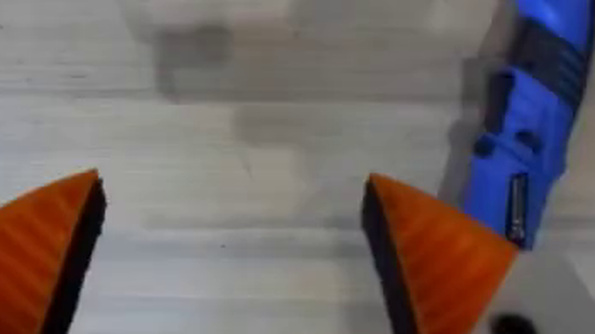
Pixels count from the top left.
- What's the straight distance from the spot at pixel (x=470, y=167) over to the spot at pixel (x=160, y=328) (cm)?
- ~23.7 cm
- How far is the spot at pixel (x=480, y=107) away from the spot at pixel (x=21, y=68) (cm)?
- ~28.9 cm
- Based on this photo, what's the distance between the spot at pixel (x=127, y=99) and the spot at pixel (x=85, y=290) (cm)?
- ~14.2 cm
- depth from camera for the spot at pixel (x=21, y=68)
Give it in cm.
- ~36.7 cm
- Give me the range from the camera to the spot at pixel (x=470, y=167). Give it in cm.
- ~40.2 cm
